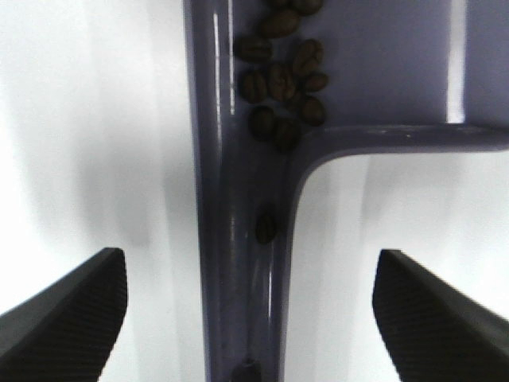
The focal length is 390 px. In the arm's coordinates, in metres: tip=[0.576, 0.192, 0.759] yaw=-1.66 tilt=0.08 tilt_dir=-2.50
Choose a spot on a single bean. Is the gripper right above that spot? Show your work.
Single bean: pixel (266, 227)
Where the gripper would land: (244, 195)
Gap right in the picture ~ 0.009 m
Gap up in the picture ~ -0.014 m
Picture right, in the arm's axes = (cos(yaw), sin(yaw)) = (cos(-1.66), sin(-1.66)) = (-0.089, -0.996)
Picture up, in the arm's axes = (-sin(yaw), cos(yaw)) = (0.996, -0.089)
Move = gap right * picture right + gap up * picture up = 0.009 * (-0.089, -0.996) + (-0.014) * (0.996, -0.089) = (-0.015, -0.008) m
New position = tip + move = (0.576, 0.192) + (-0.015, -0.008) = (0.561, 0.184) m
Length of the move = sqrt((-0.015)**2 + (-0.008)**2) = 0.017 m
Lined up (within 0.02 m)? 0.017 < 0.02, so yes
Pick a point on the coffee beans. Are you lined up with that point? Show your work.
Coffee beans: pixel (283, 76)
Where the gripper would land: (244, 195)
Gap right in the picture ~ 0.013 m
Gap up in the picture ~ 0.051 m
Picture right, in the arm's axes = (cos(yaw), sin(yaw)) = (cos(-1.66), sin(-1.66)) = (-0.089, -0.996)
Picture up, in the arm's axes = (-sin(yaw), cos(yaw)) = (0.996, -0.089)
Move = gap right * picture right + gap up * picture up = 0.013 * (-0.089, -0.996) + 0.051 * (0.996, -0.089) = (0.050, -0.017) m
New position = tip + move = (0.576, 0.192) + (0.050, -0.017) = (0.626, 0.175) m
Length of the move = sqrt(0.050**2 + (-0.017)**2) = 0.053 m
Lined up (within 0.02 m)? 0.053 >= 0.02, so no
